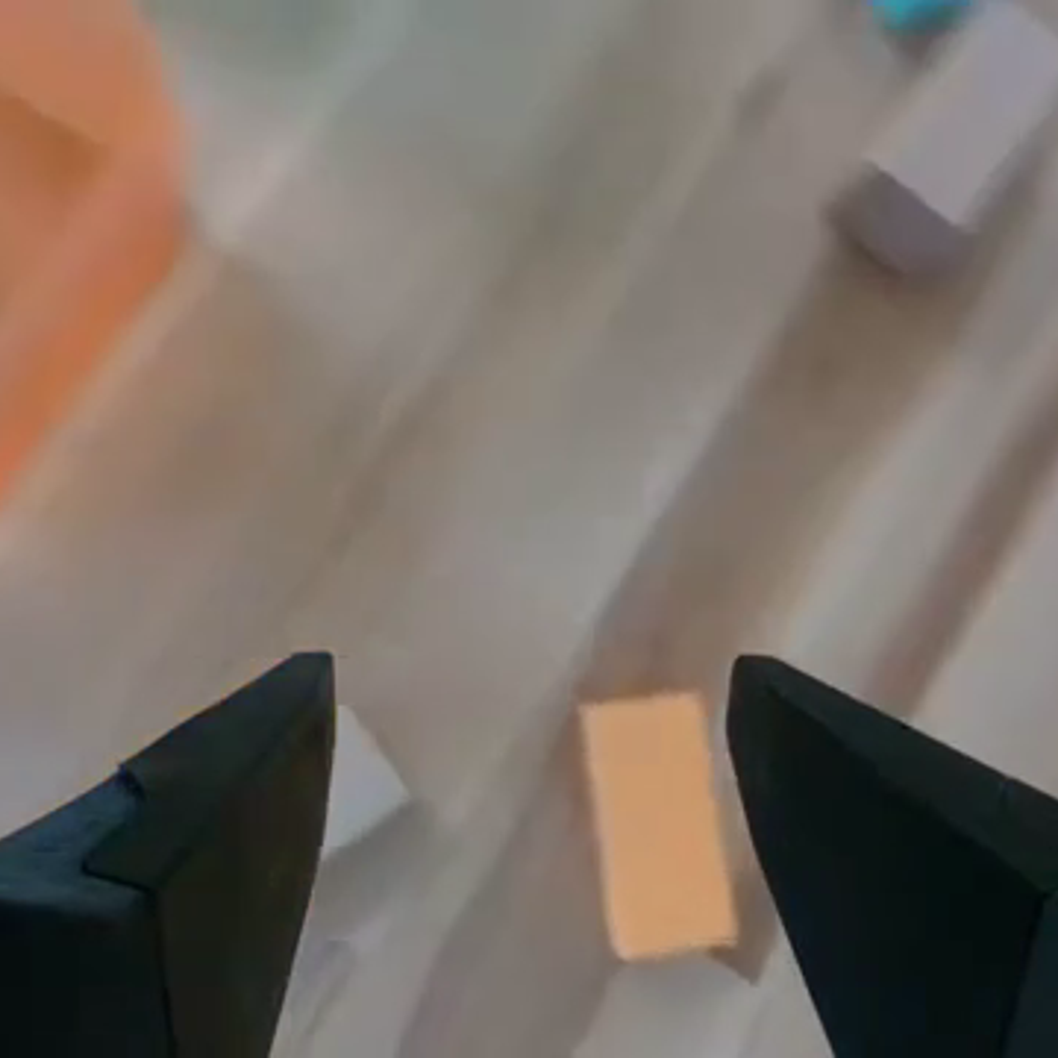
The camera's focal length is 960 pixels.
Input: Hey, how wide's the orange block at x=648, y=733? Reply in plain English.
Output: It's about 30mm across.
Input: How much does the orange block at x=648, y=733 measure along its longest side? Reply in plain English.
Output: It's about 61mm long.
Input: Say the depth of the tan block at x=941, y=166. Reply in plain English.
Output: 238mm or so.
